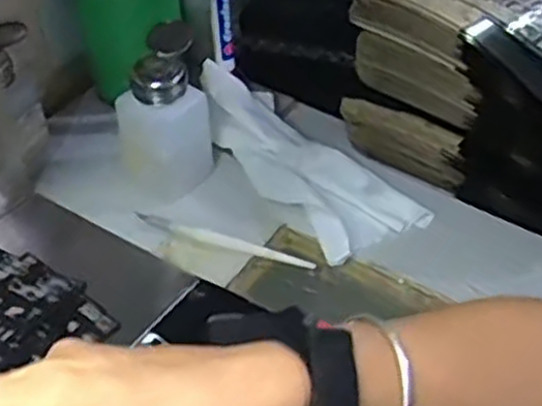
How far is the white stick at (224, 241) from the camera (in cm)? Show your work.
Opposite edges: (139, 220), (316, 268)
True size ≈ 13.5 cm
Size in the image = sqrt((316 - 139)^2 + (268 - 220)^2) = 183 px
Focal length ≈ 770 px
Depth = focal length * true size / size in the image = 770 * 13.5 / 183 = 56.8 cm
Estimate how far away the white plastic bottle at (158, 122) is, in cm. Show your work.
Opposite edges: (154, 26), (181, 197)
True size ≈ 13.2 cm
Size in the image = sqrt((181 - 154)^2 + (197 - 26)^2) = 173 px
Depth = focal length * true size / size in the image = 770 * 13.2 / 173 = 58.8 cm
